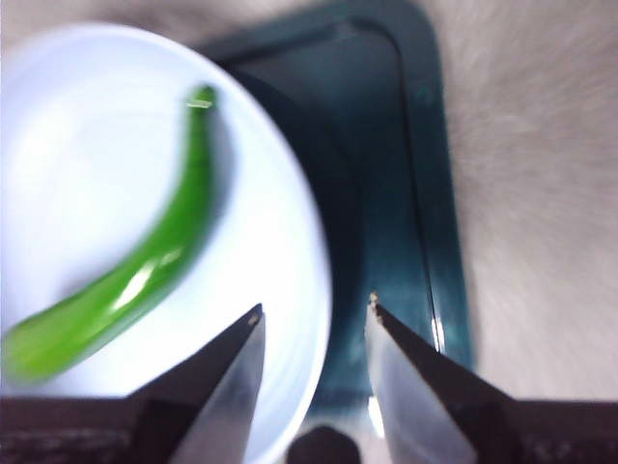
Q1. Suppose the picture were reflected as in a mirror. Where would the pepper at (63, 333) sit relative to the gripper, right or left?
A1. right

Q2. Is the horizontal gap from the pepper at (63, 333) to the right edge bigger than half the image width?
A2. yes

